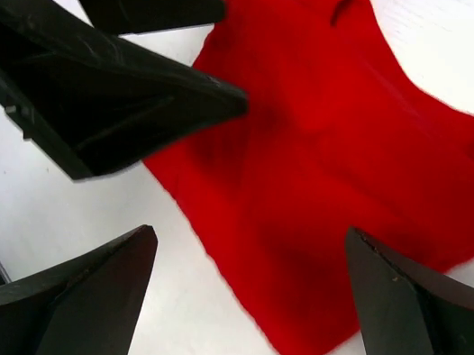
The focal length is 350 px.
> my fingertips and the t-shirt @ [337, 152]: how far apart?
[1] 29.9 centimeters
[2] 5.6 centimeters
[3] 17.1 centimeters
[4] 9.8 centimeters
4
